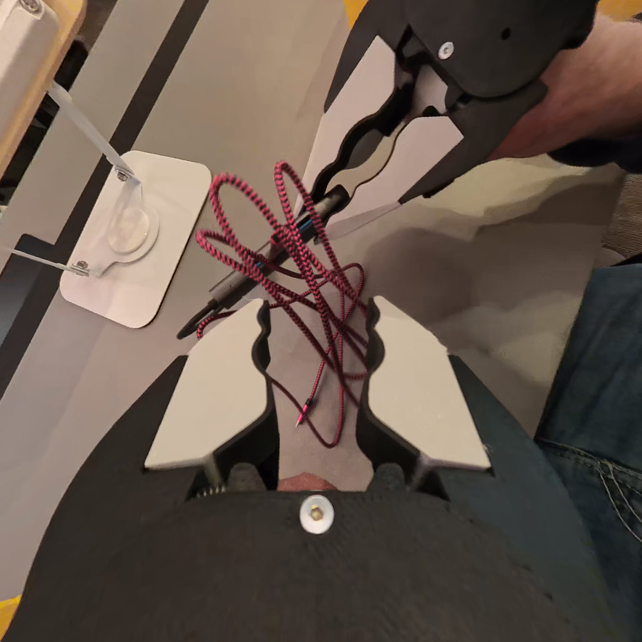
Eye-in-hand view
The photo places the spot at <133, 396> at a depth of 32.2 centimetres.
Of the spot at <151, 41> and the spot at <317, 217>, the shallower in depth is the spot at <317, 217>.
Measured from the camera, the hub at <239, 282> is 16.7 centimetres away.
The distance between the lens and the spot at <391, 363> is 8.7 centimetres.
From the lens, the spot at <330, 487> is about 25.7 centimetres away.
Of the spot at <568, 300> and the spot at <51, 389>, the one sitting further away is the spot at <51, 389>.
distance from the spot at <151, 41> to the hub at <239, 282> is roughly 52.8 centimetres
